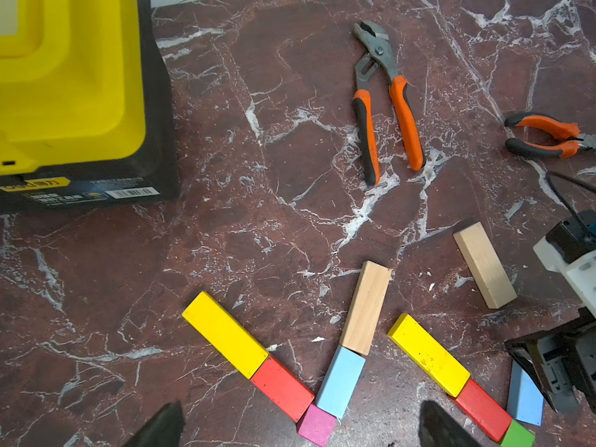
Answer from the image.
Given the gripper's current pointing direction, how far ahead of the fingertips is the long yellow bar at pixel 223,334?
Still 15.6 cm.
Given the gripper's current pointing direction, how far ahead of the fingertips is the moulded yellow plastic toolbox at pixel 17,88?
Still 9.2 cm.
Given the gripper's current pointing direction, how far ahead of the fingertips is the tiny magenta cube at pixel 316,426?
Still 11.6 cm.
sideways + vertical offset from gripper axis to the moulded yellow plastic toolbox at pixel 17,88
It's 13.4 cm left and 9.3 cm up.
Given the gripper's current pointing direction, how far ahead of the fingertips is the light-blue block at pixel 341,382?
Still 14.0 cm.
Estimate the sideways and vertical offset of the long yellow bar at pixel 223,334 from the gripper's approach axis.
The alignment correction needed for the long yellow bar at pixel 223,334 in gripper coordinates is 7.5 cm left and 10.8 cm down.
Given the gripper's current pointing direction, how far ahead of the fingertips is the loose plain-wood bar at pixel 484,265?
Still 22.1 cm.
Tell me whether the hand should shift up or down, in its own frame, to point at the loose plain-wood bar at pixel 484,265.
The gripper should go down.
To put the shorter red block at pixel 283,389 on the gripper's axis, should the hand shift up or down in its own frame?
It's down in the gripper's frame.
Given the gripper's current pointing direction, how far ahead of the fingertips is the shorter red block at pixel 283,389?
Still 13.2 cm.
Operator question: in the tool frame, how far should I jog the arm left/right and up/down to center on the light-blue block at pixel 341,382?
To line the gripper up with the light-blue block at pixel 341,382 in its own frame, it should move 4.3 cm right and 15.2 cm down.
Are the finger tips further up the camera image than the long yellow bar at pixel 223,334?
No.
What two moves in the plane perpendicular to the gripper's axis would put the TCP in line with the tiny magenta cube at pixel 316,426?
It's 1.7 cm right and 18.1 cm down in the gripper's frame.
